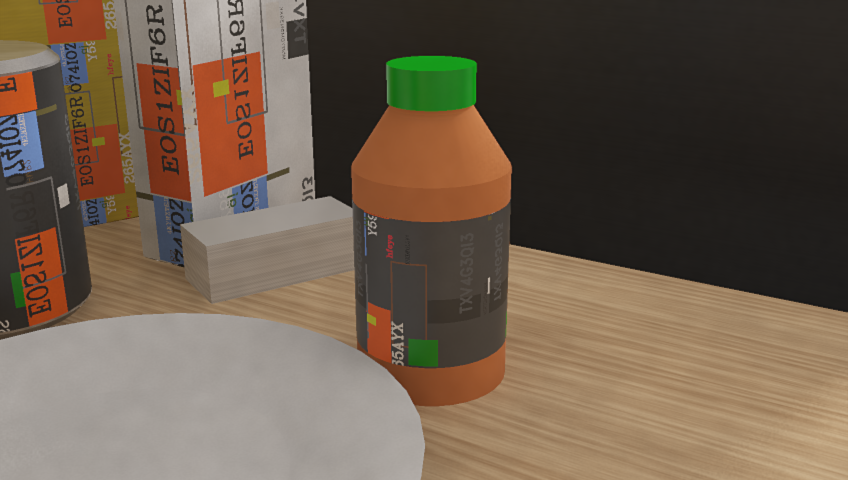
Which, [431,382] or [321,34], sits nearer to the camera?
[431,382]

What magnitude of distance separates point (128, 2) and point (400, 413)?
0.233 meters

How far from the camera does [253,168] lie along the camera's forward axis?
1.502 feet

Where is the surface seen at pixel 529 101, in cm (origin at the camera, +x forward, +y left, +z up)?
(67.3, -7.7, 10.1)

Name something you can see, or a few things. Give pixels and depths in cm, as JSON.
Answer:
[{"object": "block", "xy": [268, 248], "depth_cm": 41.0}]

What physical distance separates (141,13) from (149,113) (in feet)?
0.147

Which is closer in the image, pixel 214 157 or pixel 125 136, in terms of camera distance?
pixel 214 157

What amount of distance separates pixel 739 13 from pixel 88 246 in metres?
0.412

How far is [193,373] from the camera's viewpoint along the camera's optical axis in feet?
1.083

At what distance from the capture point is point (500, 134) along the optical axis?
69.4 cm

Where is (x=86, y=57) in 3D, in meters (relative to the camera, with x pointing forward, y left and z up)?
(0.472, 0.173, 0.093)

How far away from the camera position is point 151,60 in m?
0.411

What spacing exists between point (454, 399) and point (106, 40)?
0.922ft

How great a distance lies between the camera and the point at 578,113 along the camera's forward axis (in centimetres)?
65.6

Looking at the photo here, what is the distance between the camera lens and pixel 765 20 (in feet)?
1.877

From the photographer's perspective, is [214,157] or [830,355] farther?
[214,157]

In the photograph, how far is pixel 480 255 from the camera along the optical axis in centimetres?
30.7

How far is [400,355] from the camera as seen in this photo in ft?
1.040
